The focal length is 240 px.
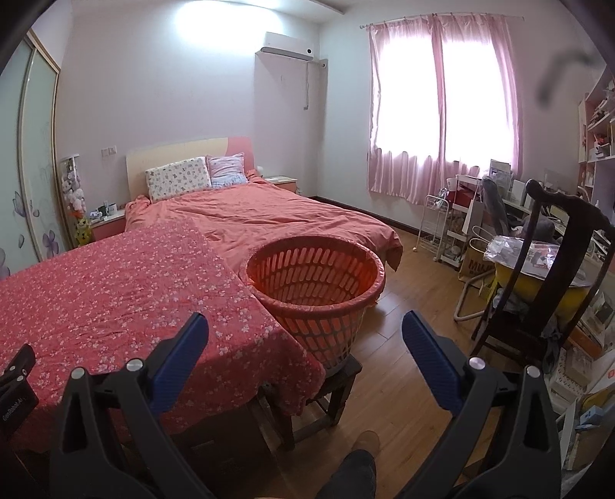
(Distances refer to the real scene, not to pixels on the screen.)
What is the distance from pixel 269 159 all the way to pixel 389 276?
2132 millimetres

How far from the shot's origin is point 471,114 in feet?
5.00

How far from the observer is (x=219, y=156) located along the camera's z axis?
2.38 meters

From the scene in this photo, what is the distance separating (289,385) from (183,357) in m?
0.30

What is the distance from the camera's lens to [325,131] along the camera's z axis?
3068 mm

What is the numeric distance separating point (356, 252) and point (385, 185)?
7.653ft

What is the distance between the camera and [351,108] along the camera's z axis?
2.63 m

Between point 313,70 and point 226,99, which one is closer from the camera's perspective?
point 226,99

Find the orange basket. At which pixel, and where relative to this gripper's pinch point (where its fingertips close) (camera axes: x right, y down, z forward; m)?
(315, 284), offset (0.023, 0.050, 0.478)

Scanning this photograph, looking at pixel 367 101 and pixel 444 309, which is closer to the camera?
pixel 444 309

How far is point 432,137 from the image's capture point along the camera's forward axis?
76.06 inches

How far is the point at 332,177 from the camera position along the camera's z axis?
10.586 feet

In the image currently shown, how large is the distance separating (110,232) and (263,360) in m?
2.27

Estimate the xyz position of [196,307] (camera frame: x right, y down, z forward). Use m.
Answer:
(-0.158, 0.080, 0.307)

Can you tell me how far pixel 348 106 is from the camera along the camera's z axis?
2.65 metres

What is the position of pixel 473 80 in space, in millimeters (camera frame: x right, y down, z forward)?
(1576, -1607, 1353)

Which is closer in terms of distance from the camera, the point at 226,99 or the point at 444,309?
the point at 444,309

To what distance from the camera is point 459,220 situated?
1752 millimetres
